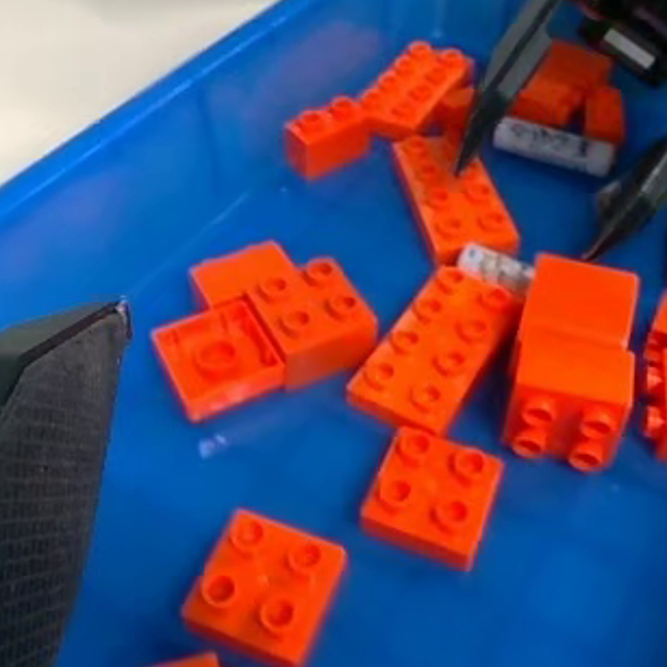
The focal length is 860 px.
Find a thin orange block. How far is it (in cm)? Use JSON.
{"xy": [433, 492], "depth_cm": 22.2}
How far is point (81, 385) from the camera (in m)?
0.09
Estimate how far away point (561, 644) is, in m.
0.20
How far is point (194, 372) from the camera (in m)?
0.25
